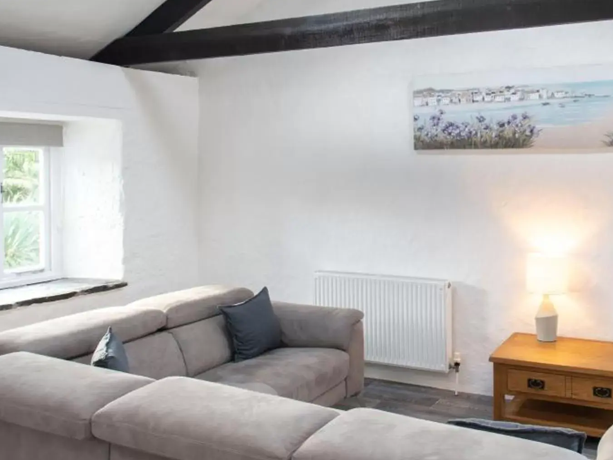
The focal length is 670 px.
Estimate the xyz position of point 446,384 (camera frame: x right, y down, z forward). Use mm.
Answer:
(974, 1041, 4643)

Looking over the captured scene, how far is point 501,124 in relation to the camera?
423cm

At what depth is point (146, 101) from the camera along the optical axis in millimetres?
5200

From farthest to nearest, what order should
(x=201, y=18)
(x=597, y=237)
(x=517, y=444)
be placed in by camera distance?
(x=201, y=18) → (x=597, y=237) → (x=517, y=444)

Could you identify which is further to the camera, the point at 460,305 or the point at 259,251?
the point at 259,251

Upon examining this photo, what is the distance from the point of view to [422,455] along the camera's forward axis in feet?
6.04

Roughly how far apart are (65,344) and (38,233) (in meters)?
2.08

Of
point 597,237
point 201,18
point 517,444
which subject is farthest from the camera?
point 201,18

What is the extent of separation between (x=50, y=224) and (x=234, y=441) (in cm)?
370

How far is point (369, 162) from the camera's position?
4821 millimetres

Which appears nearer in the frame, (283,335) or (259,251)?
(283,335)

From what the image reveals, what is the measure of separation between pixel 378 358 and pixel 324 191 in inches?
49.9

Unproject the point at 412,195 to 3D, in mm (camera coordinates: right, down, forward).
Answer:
(754, -246, 4673)

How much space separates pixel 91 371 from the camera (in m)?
2.74

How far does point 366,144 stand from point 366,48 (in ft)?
2.29

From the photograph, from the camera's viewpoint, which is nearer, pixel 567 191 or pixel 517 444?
pixel 517 444

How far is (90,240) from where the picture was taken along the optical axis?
5.24 metres

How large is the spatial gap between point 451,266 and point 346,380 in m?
1.03

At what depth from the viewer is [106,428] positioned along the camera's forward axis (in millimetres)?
2362

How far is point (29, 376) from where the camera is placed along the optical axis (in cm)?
269

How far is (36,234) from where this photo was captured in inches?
207

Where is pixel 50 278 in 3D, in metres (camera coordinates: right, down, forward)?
(-1.85, 0.32, 5.32)

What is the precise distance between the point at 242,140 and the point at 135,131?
798mm
